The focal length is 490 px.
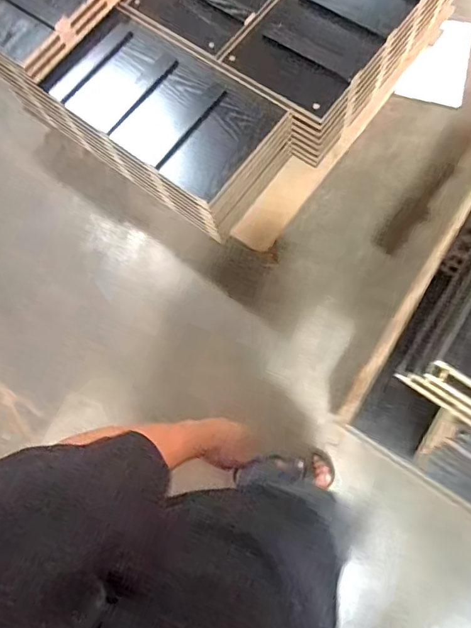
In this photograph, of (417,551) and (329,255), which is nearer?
(417,551)

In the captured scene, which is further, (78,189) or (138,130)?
(78,189)

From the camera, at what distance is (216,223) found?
1.283 m

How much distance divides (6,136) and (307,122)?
3.620 feet

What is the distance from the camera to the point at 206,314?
4.498 ft

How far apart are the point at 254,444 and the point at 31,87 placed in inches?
46.68

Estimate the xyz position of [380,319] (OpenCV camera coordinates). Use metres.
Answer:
(0.424, 0.015, 1.424)

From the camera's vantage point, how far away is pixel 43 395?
149.1 cm

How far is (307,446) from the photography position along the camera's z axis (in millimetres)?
1353

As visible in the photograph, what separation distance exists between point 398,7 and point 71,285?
1.243 meters

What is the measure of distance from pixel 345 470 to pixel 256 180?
2.662 ft

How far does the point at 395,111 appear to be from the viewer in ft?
5.151

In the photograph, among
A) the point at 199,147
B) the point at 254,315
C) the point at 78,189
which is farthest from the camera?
the point at 78,189

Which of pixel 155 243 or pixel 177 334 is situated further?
pixel 155 243

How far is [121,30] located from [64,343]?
931 mm

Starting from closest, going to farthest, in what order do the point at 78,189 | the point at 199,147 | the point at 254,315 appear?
the point at 199,147
the point at 254,315
the point at 78,189

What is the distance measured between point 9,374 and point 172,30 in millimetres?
1113

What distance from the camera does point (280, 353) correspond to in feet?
4.731

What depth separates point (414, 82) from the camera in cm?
153.9

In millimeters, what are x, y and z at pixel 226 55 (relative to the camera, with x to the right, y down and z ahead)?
(-26, -725, 1300)

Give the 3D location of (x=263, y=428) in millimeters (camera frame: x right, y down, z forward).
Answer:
(77, 311, 1374)

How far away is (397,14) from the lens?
126.5 centimetres

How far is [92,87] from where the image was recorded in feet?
4.299
